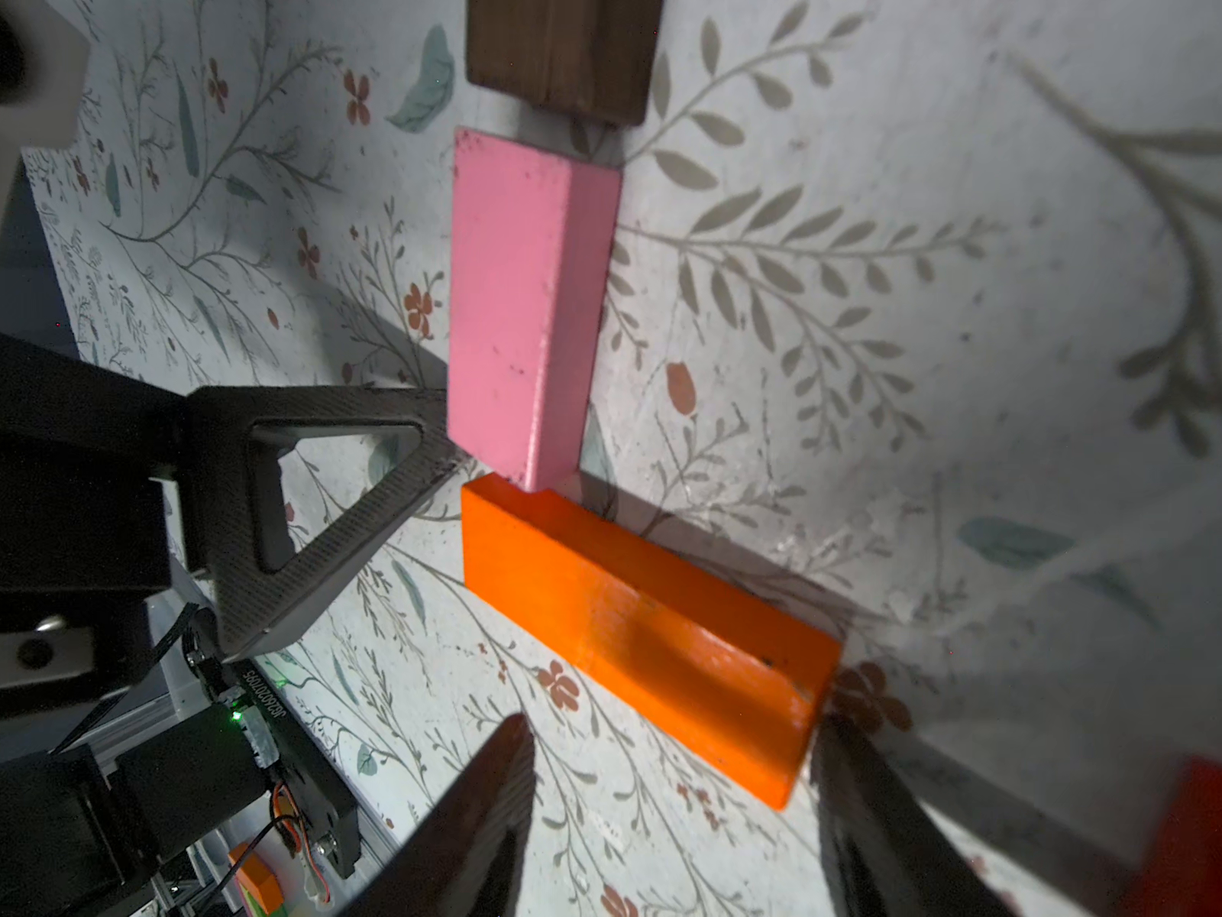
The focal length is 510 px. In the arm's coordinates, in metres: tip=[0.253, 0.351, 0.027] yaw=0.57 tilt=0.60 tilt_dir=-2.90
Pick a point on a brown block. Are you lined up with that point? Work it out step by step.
Brown block: pixel (558, 52)
Going straight down, the gripper lands at: (693, 730)
Gap right in the picture: about -0.023 m
Gap up in the picture: about 0.107 m
Picture right, in the arm's axes = (cos(yaw), sin(yaw)) = (cos(0.57), sin(0.57)) = (0.842, 0.540)
Picture up, in the arm's axes = (-sin(yaw), cos(yaw)) = (-0.540, 0.842)
Move = gap right * picture right + gap up * picture up = -0.023 * (0.842, 0.540) + 0.107 * (-0.540, 0.842) = (-0.077, 0.078) m
New position = tip + move = (0.253, 0.351) + (-0.077, 0.078) = (0.176, 0.429) m
Distance to move = sqrt((-0.077)^2 + 0.078^2) = 0.110 m
Lined up (within 0.02 m)? 0.110 >= 0.02, so no
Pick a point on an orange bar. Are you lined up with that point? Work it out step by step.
Orange bar: pixel (700, 654)
Going straight down, the gripper lands at: (693, 730)
Gap right in the picture: about 0.001 m
Gap up in the picture: about 0.016 m
Picture right, in the arm's axes = (cos(yaw), sin(yaw)) = (cos(0.57), sin(0.57)) = (0.842, 0.540)
Picture up, in the arm's axes = (-sin(yaw), cos(yaw)) = (-0.540, 0.842)
Move = gap right * picture right + gap up * picture up = 0.001 * (0.842, 0.540) + 0.016 * (-0.540, 0.842) = (-0.008, 0.014) m
New position = tip + move = (0.253, 0.351) + (-0.008, 0.014) = (0.245, 0.365) m
Distance to move = sqrt((-0.008)^2 + 0.014^2) = 0.016 m
Lined up (within 0.02 m)? 0.016 < 0.02, so yes
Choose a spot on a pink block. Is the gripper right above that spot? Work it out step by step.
Pink block: pixel (532, 202)
Going straight down, the gripper lands at: (693, 730)
Gap right in the picture: about -0.032 m
Gap up in the picture: about 0.088 m
Picture right, in the arm's axes = (cos(yaw), sin(yaw)) = (cos(0.57), sin(0.57)) = (0.842, 0.540)
Picture up, in the arm's axes = (-sin(yaw), cos(yaw)) = (-0.540, 0.842)
Move = gap right * picture right + gap up * picture up = -0.032 * (0.842, 0.540) + 0.088 * (-0.540, 0.842) = (-0.074, 0.057) m
New position = tip + move = (0.253, 0.351) + (-0.074, 0.057) = (0.179, 0.408) m
Distance to move = sqrt((-0.074)^2 + 0.057^2) = 0.093 m
Lined up (within 0.02 m)? 0.093 >= 0.02, so no
